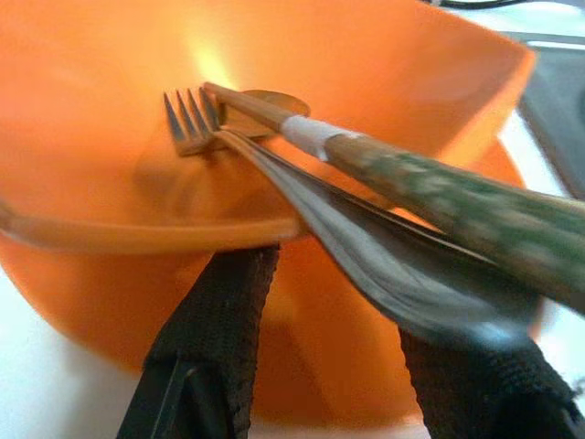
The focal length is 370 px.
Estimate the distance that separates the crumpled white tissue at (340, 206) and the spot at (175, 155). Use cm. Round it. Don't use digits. Not in this picture
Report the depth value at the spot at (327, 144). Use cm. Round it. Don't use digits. Eight centimetres
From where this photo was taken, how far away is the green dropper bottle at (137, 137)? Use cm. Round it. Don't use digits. No green dropper bottle in view
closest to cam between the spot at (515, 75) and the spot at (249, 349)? The spot at (249, 349)
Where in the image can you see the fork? (196, 123)
